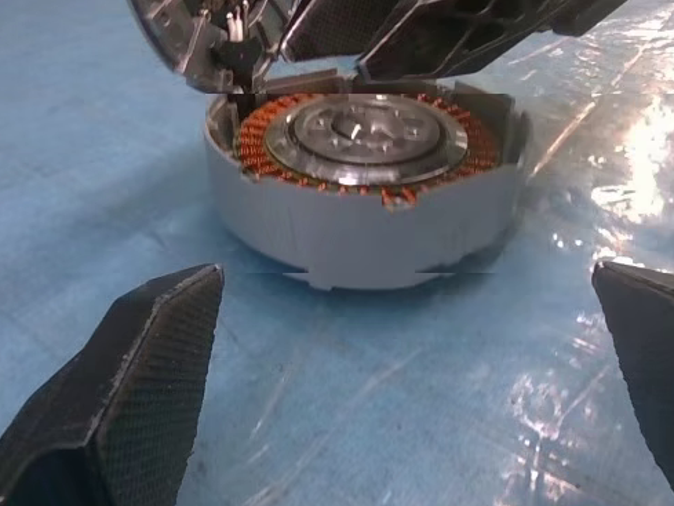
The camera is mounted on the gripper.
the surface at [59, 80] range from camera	27 cm.
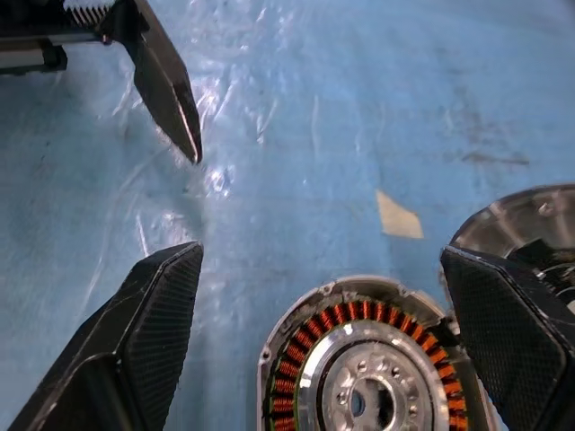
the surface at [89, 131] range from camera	19 cm.
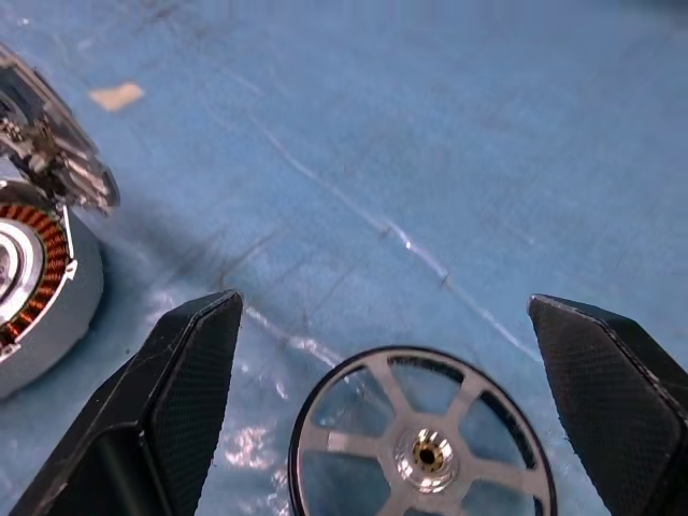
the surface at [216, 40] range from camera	29 cm.
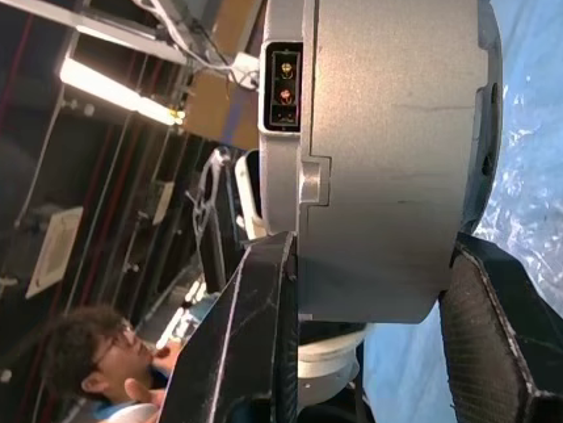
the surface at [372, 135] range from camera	8 cm.
